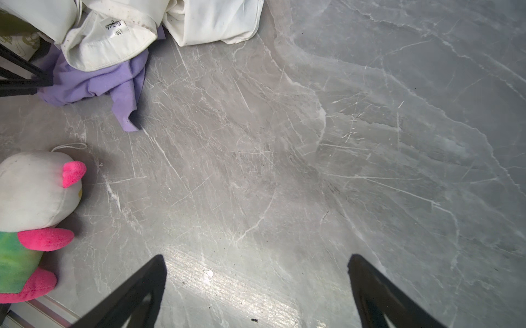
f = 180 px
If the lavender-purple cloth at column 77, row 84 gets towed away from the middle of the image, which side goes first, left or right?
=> left
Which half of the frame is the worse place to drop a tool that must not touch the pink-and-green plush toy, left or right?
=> left
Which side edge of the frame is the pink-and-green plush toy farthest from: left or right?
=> right
